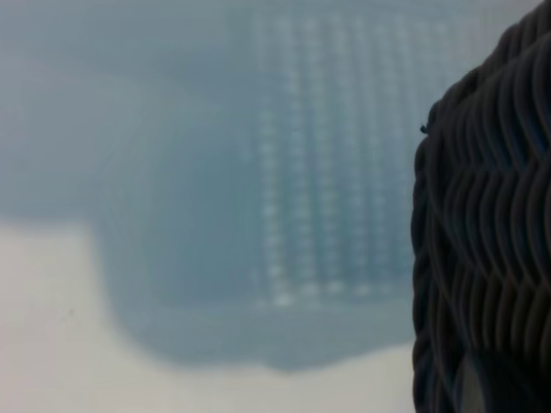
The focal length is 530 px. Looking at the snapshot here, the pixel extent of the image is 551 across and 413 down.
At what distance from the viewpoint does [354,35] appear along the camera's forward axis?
20.7 cm

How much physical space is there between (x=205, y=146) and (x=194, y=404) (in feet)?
0.31

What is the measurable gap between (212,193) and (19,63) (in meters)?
0.08

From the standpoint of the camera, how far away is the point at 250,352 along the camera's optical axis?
202 millimetres

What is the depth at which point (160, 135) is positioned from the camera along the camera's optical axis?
7.51 inches

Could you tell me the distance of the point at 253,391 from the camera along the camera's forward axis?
20.4 centimetres

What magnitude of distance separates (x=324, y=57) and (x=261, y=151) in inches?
1.74

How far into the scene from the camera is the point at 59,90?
181 millimetres

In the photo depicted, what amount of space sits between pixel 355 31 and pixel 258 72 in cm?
4.3

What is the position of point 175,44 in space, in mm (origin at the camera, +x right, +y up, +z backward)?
(-35, 57, -189)

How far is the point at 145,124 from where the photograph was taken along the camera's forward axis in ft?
0.62

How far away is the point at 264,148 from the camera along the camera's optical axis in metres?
0.20

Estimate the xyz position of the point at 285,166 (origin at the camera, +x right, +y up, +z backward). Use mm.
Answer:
(4, 15, -201)

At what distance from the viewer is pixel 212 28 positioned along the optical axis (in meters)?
0.19

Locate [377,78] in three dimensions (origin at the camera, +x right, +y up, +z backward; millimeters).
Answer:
(41, 51, -210)

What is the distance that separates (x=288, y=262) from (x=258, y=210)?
0.02 metres

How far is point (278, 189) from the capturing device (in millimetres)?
201

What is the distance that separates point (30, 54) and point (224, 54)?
64mm
